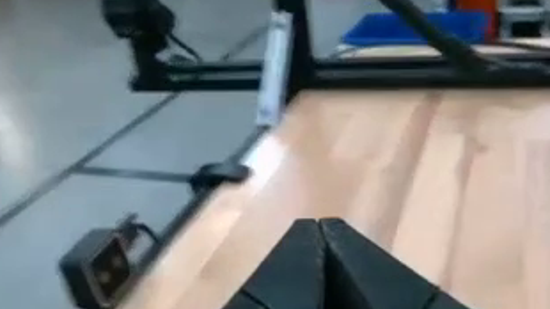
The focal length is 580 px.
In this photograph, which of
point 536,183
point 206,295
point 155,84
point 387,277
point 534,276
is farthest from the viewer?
point 155,84

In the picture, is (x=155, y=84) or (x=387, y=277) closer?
(x=387, y=277)

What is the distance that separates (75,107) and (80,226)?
4.676 ft

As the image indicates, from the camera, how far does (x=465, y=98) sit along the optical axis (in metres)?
0.675

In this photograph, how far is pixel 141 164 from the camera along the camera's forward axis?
258.8cm

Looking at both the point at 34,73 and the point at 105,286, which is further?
the point at 34,73

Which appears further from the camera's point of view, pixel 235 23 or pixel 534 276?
pixel 235 23

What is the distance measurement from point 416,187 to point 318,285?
45.7 centimetres

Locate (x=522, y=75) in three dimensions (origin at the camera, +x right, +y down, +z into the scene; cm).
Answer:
(28.5, -9.1, 66.6)

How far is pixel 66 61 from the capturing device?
4382 mm

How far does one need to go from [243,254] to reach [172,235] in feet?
0.258

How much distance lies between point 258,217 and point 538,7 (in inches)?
76.07

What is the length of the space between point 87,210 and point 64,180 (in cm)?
36.0

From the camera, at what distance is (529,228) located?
442 mm

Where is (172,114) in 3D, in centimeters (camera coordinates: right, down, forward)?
(-55.2, -21.7, 308.5)

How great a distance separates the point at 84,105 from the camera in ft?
11.185

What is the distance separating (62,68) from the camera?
4197 millimetres

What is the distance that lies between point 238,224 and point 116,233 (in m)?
0.117

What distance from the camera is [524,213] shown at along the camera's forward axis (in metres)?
0.459

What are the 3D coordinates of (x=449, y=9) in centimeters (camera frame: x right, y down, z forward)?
(79.8, -66.4, 263.4)

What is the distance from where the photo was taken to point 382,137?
619mm

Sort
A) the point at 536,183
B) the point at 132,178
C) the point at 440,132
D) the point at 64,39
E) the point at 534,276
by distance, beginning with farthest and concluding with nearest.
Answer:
the point at 64,39
the point at 132,178
the point at 440,132
the point at 536,183
the point at 534,276

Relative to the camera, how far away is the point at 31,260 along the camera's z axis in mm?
2009
